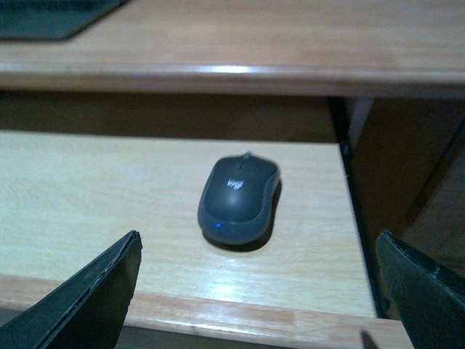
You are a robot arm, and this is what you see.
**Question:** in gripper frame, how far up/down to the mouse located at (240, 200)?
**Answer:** 6 centimetres down

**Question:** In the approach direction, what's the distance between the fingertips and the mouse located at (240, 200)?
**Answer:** 11 centimetres

